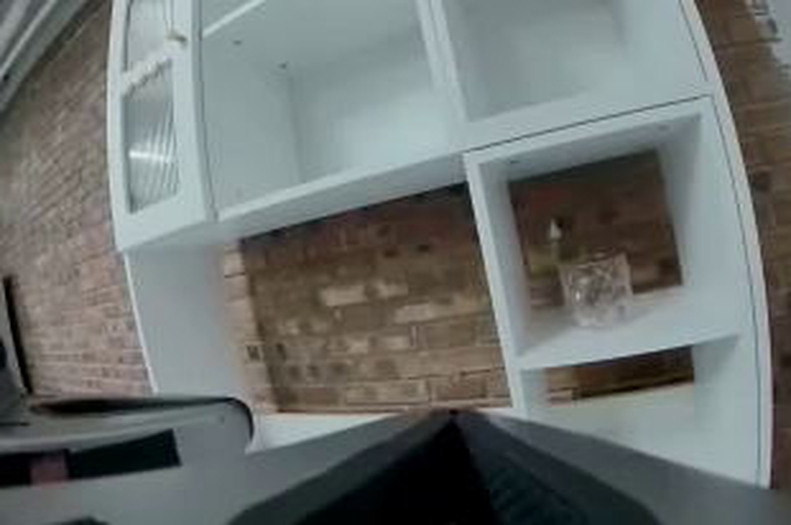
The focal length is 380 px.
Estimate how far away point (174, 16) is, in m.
0.56
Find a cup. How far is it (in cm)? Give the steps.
Pixel: (593, 286)
Opposite edges: (565, 299), (631, 288)
Size in the image = sqrt((631 - 565)^2 + (299 - 288)^2) = 67 px
Real size ≈ 8.4 cm
Depth = focal length * real size / size in the image = 380 * 8.4 / 67 = 47.6 cm
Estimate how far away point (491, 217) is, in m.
0.45
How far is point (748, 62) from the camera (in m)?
0.61
